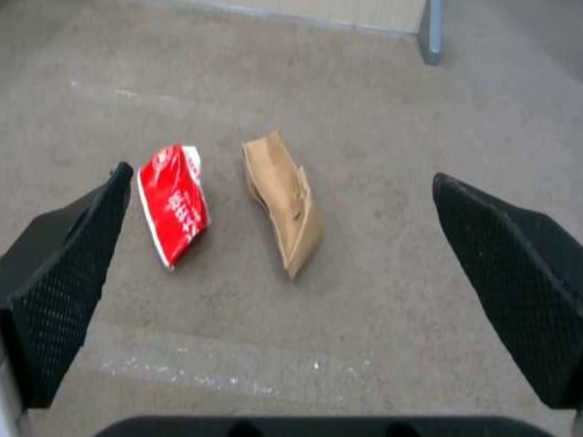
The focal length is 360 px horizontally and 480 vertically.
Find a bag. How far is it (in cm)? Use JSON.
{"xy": [281, 202], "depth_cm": 52.2}
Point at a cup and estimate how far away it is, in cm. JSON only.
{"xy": [173, 203], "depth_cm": 50.4}
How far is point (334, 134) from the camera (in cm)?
69.9
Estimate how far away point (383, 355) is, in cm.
42.5
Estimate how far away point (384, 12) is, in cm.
101.1
